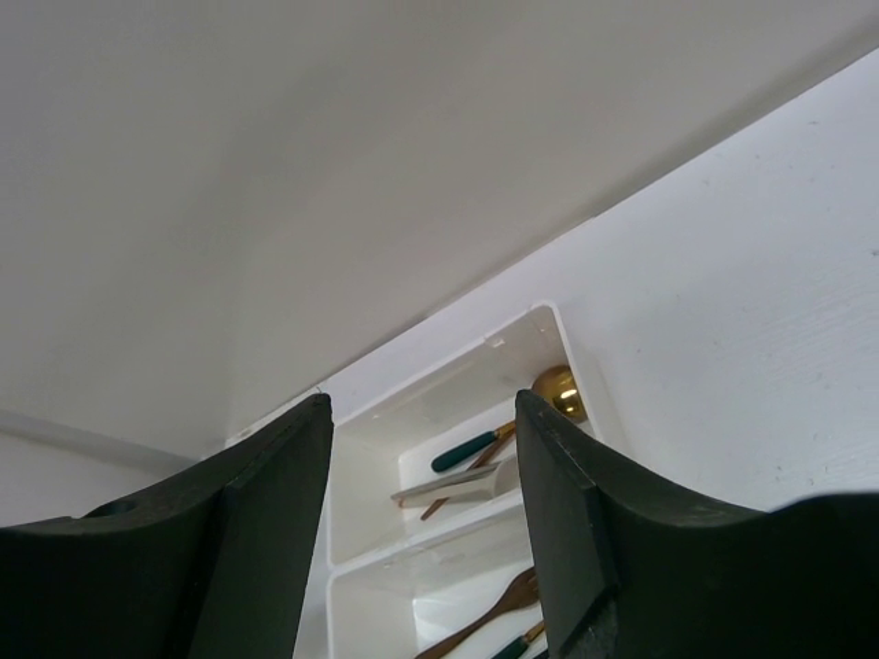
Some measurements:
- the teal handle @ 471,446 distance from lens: 0.509 m
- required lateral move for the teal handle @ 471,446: Right
